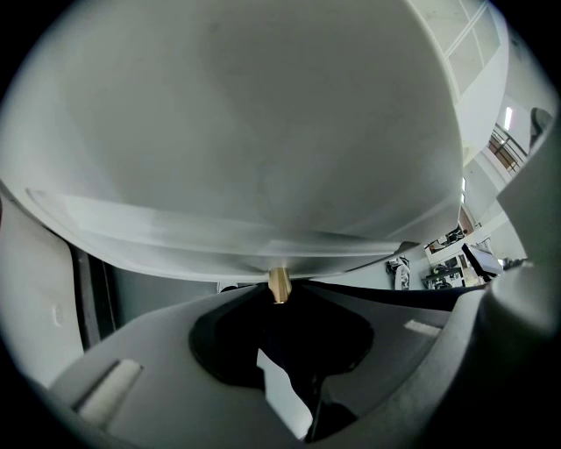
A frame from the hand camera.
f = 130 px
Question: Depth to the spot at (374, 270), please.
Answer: 111.2 centimeters

